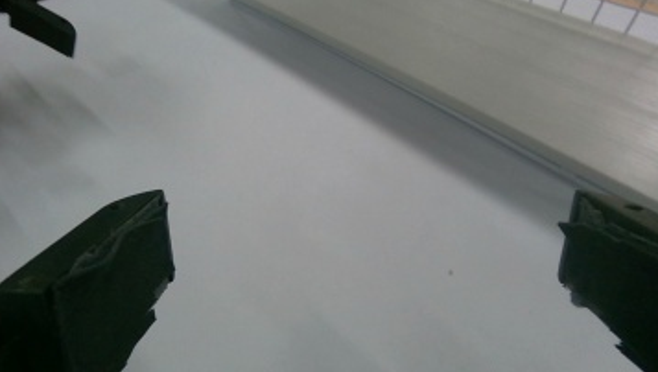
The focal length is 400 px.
does the spot at pixel 386,126 sit further than 0.6 m away from the lens
Reply YES or NO.
NO.

Where along the depth axis is the spot at pixel 187,306, counting from the camera (meters)? Tell me briefly.
About 0.197 m from the camera.

What is the depth value of the spot at pixel 465,129 (meters)? Tell me briefly.
0.261 m or so.

Could you figure out which of the spot at pixel 70,153 and the spot at pixel 505,371 is farther away? Tell me briefly.
My answer is the spot at pixel 70,153.

What's the depth of the spot at pixel 428,166 in this frame (meters)? Tell me briefly.
Around 0.244 m.

Can you estimate how far the spot at pixel 465,129 is from the spot at pixel 386,126 (meters)? Tell me briefly.
approx 0.051 m

